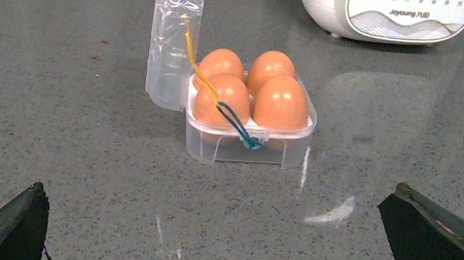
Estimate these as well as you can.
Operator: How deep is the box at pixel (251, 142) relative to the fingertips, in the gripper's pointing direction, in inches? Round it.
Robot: 7
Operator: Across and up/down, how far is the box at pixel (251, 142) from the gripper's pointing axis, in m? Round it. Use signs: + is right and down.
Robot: (0.04, 0.10)
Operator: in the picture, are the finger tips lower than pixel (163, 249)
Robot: no
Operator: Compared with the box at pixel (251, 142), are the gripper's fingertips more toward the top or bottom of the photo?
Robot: bottom
